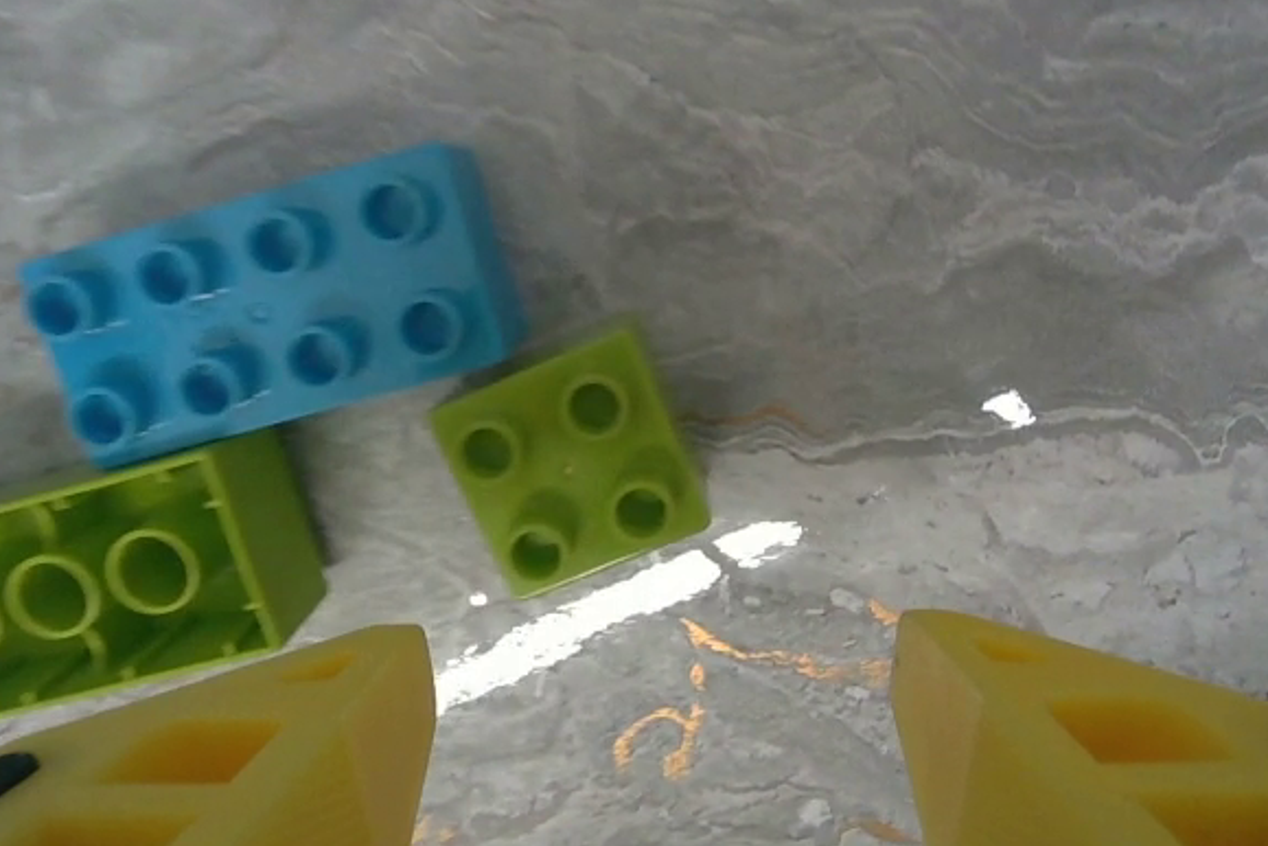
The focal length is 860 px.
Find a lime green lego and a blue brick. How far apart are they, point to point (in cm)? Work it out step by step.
Lime green lego: at (171, 564), depth: about 12.8 cm
Blue brick: at (327, 290), depth: about 11.7 cm
Difference across the image: about 4.9 cm
Depth difference = 12.8 - 11.7 = 1.1 cm
Straight-line distance = sqrt(difference across the image^2 + depth difference^2) = sqrt(4.9^2 + 1.1^2) = 5.0 cm
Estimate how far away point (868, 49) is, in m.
0.13
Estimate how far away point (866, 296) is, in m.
0.14
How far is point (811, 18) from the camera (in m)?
0.13
